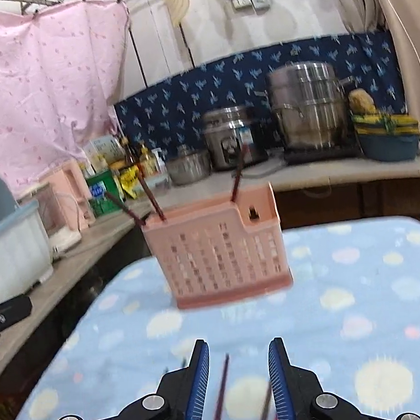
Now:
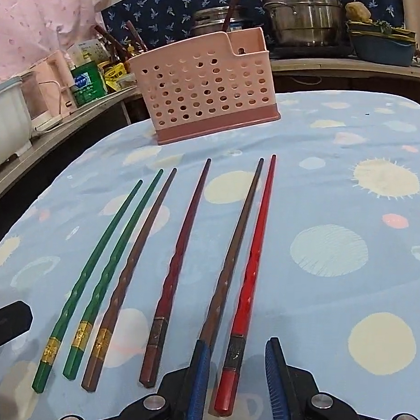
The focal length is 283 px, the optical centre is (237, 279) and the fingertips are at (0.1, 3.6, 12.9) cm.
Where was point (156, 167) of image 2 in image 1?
[179, 352]
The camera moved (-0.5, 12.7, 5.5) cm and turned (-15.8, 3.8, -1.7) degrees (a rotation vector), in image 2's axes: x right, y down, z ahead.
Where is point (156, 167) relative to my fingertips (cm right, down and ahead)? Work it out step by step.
Same point in image 1: (179, 352)
Lens distortion: too large to triangulate
Depth ≈ 31.0 cm
Right of the camera ≈ -9.8 cm
Down from the camera ≈ -13.4 cm
Offset = (right, down, depth) - fingertips = (-9.8, -13.4, 31.0) - (0.1, 3.6, 12.9) = (-9.9, -17.0, 18.1) cm
Between the fingers? no
